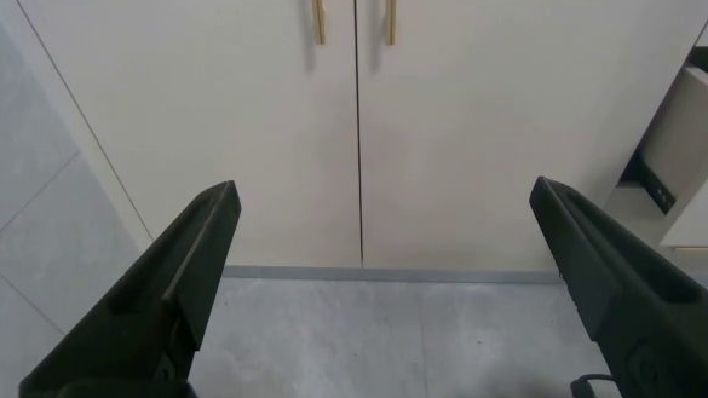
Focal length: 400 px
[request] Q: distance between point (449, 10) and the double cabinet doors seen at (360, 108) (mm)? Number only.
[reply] 154
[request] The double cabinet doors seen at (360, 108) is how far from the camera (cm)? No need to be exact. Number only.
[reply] 51
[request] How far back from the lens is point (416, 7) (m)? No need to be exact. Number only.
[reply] 0.43
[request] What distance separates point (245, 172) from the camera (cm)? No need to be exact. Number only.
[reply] 59
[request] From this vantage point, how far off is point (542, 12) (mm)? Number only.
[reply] 422
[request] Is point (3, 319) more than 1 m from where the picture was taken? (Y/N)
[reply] N.
